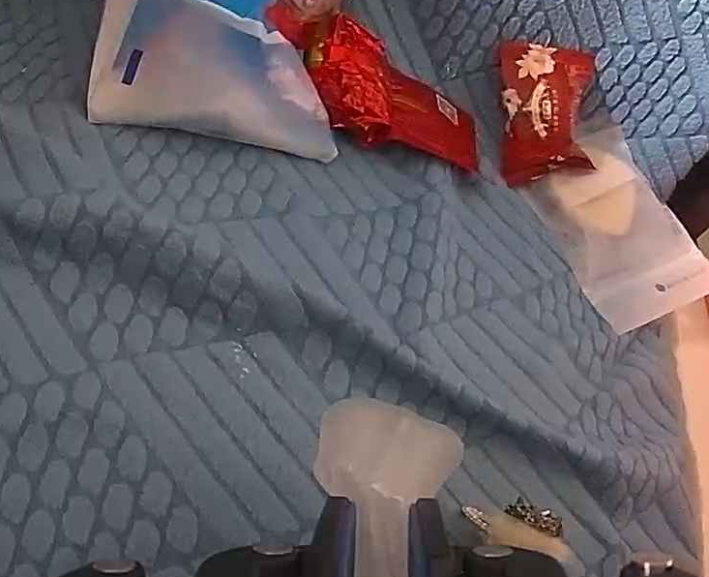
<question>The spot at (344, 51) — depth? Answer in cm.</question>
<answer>30.9 cm</answer>
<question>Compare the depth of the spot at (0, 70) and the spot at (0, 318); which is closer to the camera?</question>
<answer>the spot at (0, 318)</answer>
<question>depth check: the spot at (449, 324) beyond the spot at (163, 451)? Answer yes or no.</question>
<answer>yes</answer>
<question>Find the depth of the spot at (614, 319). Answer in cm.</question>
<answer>32.2 cm</answer>
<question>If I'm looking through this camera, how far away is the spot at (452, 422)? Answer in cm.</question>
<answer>24.9 cm</answer>
